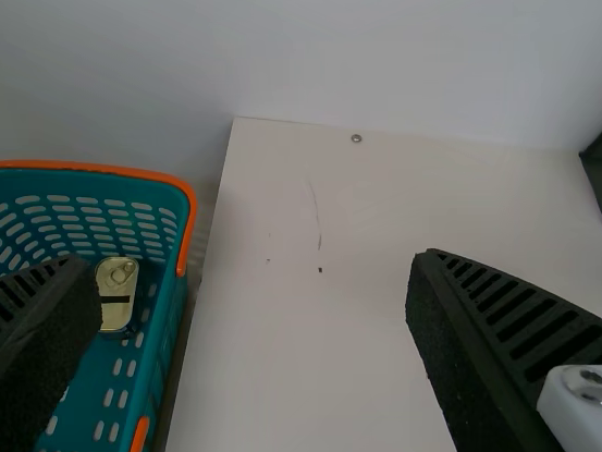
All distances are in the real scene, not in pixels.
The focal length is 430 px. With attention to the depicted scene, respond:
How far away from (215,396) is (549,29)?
0.517m

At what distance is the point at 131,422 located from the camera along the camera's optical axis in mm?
305

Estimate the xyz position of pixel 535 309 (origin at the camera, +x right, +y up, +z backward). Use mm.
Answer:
(45, -16, -84)

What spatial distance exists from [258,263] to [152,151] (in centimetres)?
30.4

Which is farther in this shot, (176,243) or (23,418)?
(176,243)

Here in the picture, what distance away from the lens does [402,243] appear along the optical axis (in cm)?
50.2

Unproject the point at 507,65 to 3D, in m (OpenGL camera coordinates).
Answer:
(0.243, 0.189, -0.507)

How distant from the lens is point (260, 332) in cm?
42.9

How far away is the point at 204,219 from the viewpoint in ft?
1.934

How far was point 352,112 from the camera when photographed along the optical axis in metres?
0.574

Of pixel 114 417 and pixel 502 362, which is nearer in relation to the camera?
pixel 502 362

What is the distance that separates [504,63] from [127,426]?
53.6 centimetres

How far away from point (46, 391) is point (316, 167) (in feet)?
1.593

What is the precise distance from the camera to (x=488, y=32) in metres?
0.474

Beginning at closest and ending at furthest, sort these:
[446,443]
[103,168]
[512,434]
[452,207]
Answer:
[512,434] → [446,443] → [103,168] → [452,207]

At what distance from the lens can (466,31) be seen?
1.556 feet

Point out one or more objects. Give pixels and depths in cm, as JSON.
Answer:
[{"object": "gold can", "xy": [117, 292], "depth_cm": 52.9}, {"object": "teal basket", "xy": [169, 288], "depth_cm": 37.2}]

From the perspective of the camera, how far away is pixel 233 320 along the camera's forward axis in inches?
17.04
